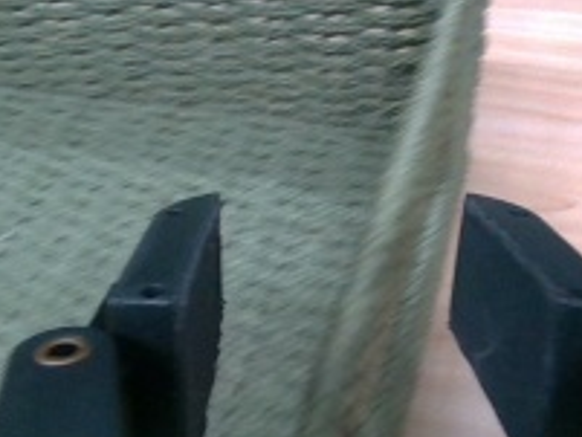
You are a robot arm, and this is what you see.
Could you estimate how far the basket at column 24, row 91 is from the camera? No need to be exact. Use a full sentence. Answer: The z-distance from the camera to the basket at column 24, row 91 is 34 centimeters.
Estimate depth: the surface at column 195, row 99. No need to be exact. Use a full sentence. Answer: The photo places the surface at column 195, row 99 at a depth of 31 centimeters.
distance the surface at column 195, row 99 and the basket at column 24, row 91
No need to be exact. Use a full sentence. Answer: The basket at column 24, row 91 lies at a distance from the surface at column 195, row 99 of about 10 centimeters.
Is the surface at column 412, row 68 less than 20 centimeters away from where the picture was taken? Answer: nope
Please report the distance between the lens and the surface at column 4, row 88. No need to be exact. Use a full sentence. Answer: The distance between the lens and the surface at column 4, row 88 is 34 centimeters.
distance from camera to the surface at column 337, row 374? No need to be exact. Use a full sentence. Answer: The distance from the camera to the surface at column 337, row 374 is 10 centimeters.
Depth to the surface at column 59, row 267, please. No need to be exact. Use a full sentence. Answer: The surface at column 59, row 267 has a depth from the camera of 26 centimeters.
